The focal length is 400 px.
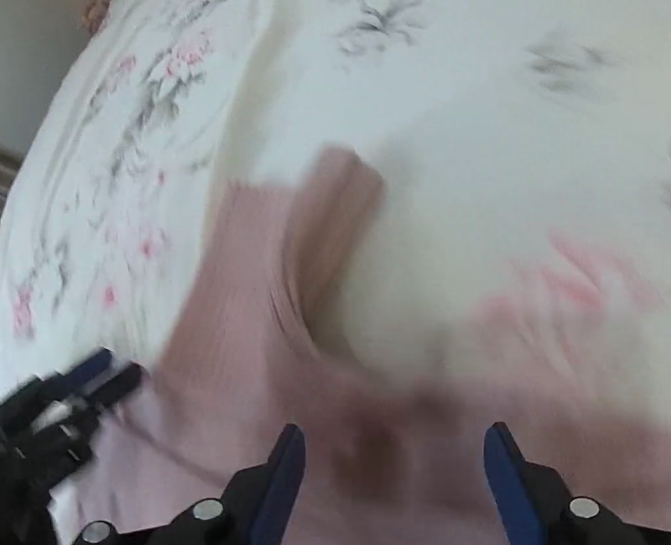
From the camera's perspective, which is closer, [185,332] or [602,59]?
[602,59]

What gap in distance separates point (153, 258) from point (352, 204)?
199mm

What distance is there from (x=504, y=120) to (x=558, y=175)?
45mm

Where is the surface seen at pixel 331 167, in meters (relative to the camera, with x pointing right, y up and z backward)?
(-0.003, 0.052, -0.194)

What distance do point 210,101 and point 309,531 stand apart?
0.37 meters

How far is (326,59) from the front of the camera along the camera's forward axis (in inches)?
11.69

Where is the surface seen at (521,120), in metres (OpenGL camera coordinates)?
(0.090, 0.079, -0.174)

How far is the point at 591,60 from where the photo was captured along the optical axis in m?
0.16

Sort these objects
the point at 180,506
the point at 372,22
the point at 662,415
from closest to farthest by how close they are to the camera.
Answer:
the point at 662,415 → the point at 180,506 → the point at 372,22

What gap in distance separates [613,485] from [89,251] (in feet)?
1.59

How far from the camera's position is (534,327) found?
145mm

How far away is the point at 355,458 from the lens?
0.17 meters

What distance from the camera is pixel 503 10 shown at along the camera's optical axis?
0.21 metres

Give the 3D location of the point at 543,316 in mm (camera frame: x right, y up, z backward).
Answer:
(83, -16, -144)

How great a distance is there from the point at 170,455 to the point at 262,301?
0.419 feet

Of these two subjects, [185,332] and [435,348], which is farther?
[185,332]

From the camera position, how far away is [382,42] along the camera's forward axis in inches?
10.63

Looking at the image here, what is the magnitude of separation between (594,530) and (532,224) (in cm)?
13.2

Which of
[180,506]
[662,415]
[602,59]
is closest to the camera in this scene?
[662,415]

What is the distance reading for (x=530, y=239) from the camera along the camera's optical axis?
156 mm

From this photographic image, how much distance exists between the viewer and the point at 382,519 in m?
0.15

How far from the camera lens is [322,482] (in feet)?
0.57
